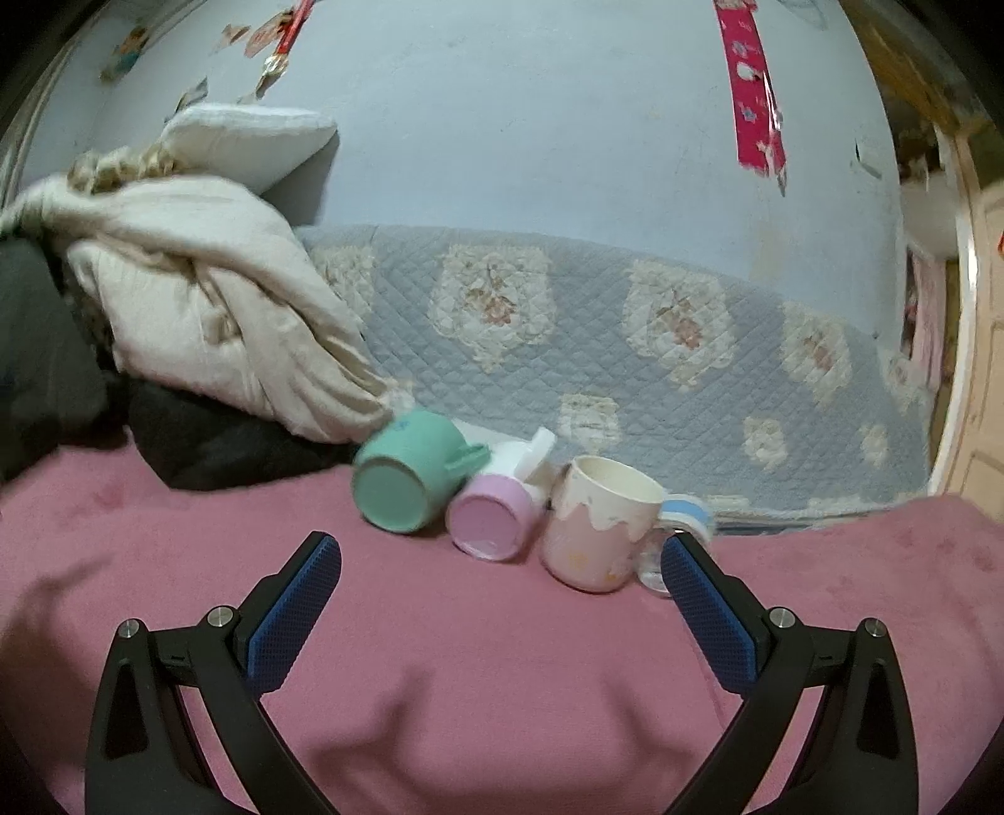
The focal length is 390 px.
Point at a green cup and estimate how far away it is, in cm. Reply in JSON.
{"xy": [408, 479], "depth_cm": 29.2}
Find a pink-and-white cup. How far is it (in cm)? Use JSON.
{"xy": [493, 515], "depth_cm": 29.9}
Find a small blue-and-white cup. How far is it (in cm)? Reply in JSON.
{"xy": [686, 511], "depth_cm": 32.4}
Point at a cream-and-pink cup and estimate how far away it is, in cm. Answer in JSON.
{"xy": [598, 526], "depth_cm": 26.9}
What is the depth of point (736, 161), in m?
0.53
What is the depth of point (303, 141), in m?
0.53
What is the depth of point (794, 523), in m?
0.44
